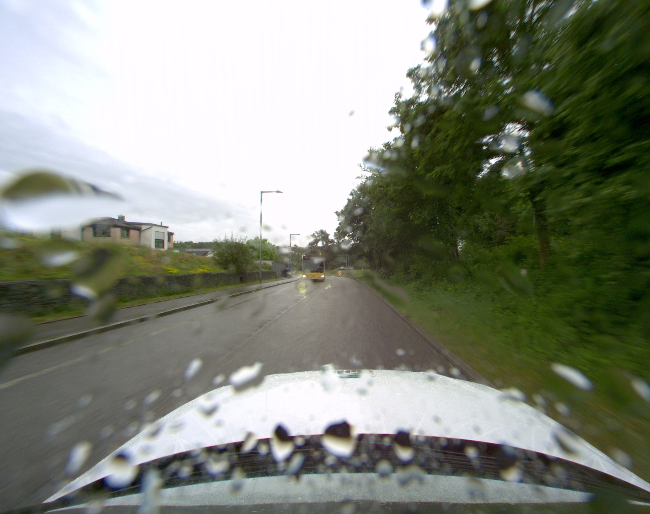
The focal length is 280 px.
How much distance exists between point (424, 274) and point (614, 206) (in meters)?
11.7

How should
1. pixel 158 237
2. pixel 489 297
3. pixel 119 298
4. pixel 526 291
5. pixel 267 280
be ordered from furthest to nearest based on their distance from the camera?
pixel 158 237
pixel 267 280
pixel 119 298
pixel 489 297
pixel 526 291

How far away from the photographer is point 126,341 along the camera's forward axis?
6210mm

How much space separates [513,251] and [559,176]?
7.11m

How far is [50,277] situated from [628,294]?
46.8 ft

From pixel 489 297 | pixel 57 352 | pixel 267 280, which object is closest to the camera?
pixel 57 352

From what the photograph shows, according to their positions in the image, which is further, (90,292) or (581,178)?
(90,292)

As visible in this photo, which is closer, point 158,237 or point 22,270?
point 22,270

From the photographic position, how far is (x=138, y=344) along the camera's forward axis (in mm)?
5918

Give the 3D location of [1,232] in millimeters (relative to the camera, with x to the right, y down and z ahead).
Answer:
(-10534, -755, 10063)

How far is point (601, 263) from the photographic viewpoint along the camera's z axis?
143 inches

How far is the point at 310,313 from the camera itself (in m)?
9.05

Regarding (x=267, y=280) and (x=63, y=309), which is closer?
(x=63, y=309)

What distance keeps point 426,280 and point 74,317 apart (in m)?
12.8

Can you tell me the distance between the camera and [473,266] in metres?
12.4

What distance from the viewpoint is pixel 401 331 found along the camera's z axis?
20.9ft

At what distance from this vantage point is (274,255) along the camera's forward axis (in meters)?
50.3

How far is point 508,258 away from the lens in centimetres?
1160

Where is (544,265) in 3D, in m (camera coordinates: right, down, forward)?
(6.88, 0.26, 8.17)

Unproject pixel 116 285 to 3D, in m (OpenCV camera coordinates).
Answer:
(-7.44, 1.02, 10.66)

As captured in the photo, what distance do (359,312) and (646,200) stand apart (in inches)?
280

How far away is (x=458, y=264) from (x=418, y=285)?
8.14ft

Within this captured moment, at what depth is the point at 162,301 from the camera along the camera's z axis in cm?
1180
